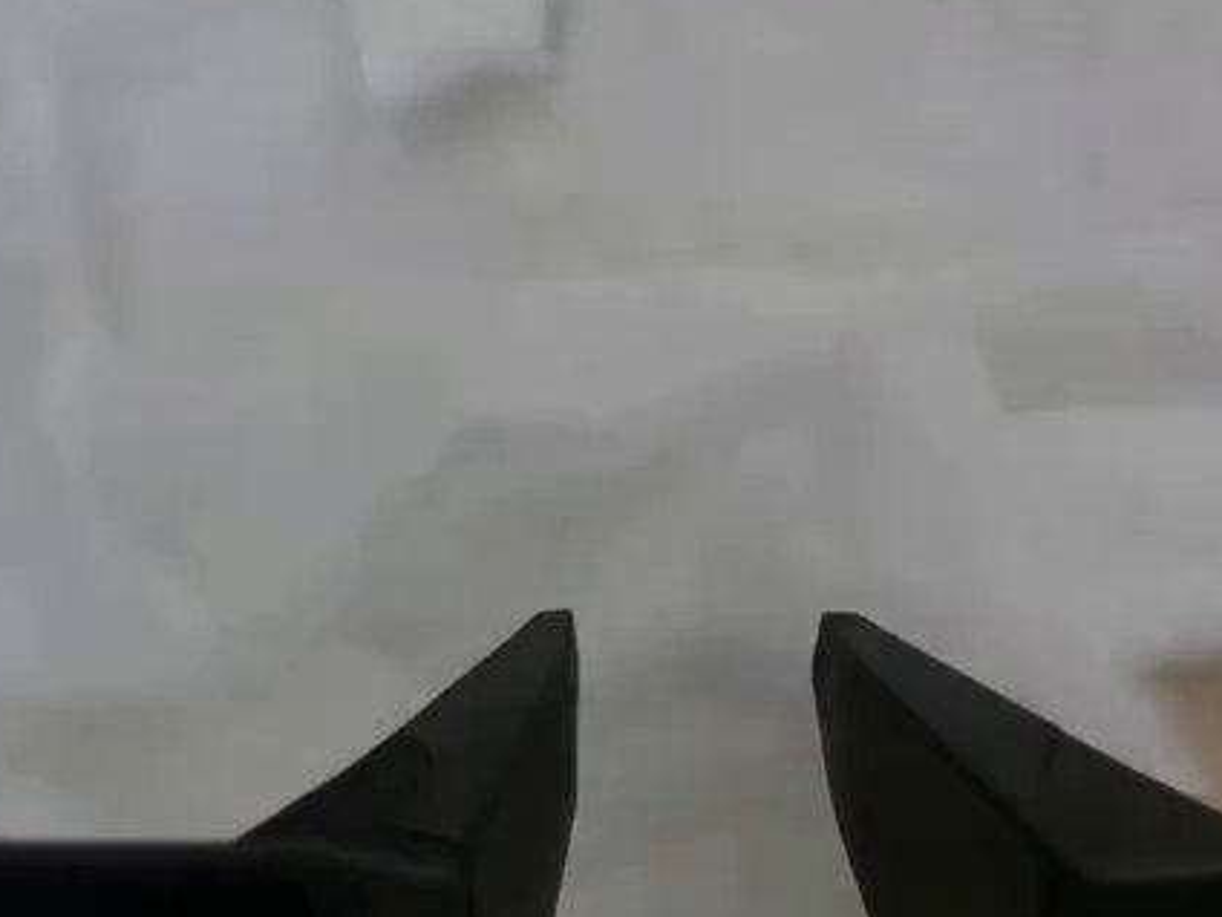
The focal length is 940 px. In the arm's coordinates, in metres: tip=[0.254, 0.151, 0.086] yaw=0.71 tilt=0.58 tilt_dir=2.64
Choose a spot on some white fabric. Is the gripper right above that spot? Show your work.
White fabric: pixel (834, 341)
Spot straight below the gripper: (753, 649)
Gap right in the image ≈ 0.018 m
Gap up in the image ≈ 0.066 m
Image right, in the arm's axes = (cos(yaw), sin(yaw)) = (cos(0.71), sin(0.71)) = (0.758, 0.652)
Image up, in the arm's axes = (-sin(yaw), cos(yaw)) = (-0.652, 0.758)
Move = gap right · image right + gap up · image up = 0.018 · (0.758, 0.652) + 0.066 · (-0.652, 0.758) = (-0.029, 0.062) m
Goal = tip + move = (0.254, 0.151) + (-0.029, 0.062) = (0.225, 0.213) m
Distance to move = √((-0.029)² + 0.062²) = 0.068 m
Lined up (within 0.02 m)? 0.068 ≥ 0.02, so no
